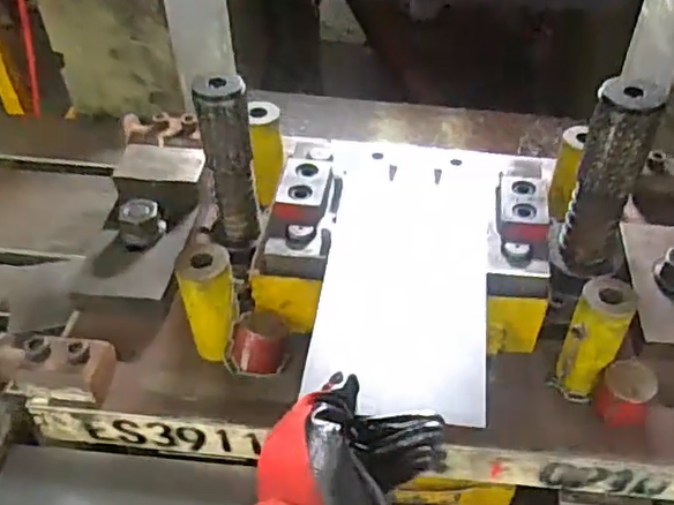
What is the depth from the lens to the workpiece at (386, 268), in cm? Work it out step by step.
Opposite edges: (398, 145), (398, 413)
Actual size parallel to the image plane: about 21.1 cm
Size in the image = 413 - 145 = 268 px
Focal length: about 700 px
Distance from the camera = focal length * actual size / size in the image = 700 * 21.1 / 268 = 55.1 cm
